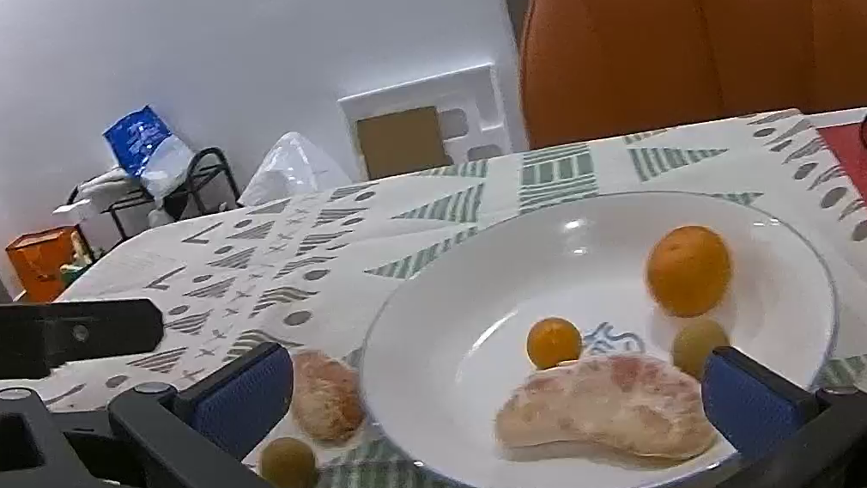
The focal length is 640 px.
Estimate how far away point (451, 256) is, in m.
0.34
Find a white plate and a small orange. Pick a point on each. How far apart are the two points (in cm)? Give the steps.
White plate: pixel (444, 358), depth ~ 30.0 cm
Small orange: pixel (688, 265), depth ~ 28.2 cm
Difference across the image ~ 12.1 cm
Depth difference = 30.0 - 28.2 = 1.8 cm
Distance = sqrt(difference across the image**2 + depth difference**2) = sqrt(12.1**2 + 1.8**2) = 12.2 cm
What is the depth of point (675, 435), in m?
0.22
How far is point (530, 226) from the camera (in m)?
0.35
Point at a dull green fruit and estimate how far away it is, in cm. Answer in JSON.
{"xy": [287, 460], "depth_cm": 24.9}
